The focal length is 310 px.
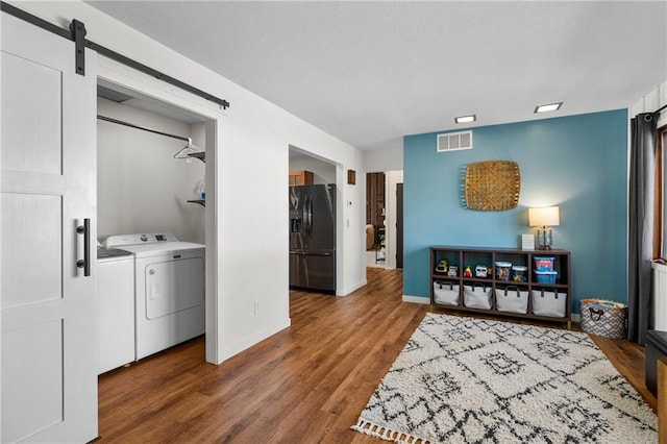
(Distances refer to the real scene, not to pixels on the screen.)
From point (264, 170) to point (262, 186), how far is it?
165mm

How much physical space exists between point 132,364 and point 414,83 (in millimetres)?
3464

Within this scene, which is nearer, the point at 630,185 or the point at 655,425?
the point at 655,425

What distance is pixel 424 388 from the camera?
87.8 inches

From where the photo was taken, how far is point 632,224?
10.7ft

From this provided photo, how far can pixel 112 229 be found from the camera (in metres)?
3.40

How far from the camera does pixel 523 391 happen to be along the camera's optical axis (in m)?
2.19

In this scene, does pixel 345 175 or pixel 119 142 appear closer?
pixel 119 142

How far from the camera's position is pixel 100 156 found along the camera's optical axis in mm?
3273

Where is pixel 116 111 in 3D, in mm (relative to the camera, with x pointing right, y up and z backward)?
(-2367, 1209, -3428)

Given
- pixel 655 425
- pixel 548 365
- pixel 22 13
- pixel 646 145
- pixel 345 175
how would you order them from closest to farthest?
1. pixel 22 13
2. pixel 655 425
3. pixel 548 365
4. pixel 646 145
5. pixel 345 175

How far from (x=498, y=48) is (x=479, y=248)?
2553 millimetres

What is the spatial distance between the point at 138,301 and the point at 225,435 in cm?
149

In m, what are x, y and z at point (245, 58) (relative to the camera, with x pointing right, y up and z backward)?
(-0.67, 1.24, -2.40)

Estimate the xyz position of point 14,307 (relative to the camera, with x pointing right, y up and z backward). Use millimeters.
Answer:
(-1478, -398, -1456)

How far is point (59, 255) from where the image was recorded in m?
1.62

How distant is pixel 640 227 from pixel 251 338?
3987 mm

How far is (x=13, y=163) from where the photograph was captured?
4.77ft

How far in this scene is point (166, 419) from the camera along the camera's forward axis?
1.92 m

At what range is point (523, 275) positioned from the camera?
3939 millimetres

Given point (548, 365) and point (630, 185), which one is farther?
point (630, 185)

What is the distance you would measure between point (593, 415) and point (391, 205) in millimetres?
6078

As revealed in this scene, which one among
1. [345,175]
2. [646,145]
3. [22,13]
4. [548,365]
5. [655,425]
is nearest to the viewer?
[22,13]
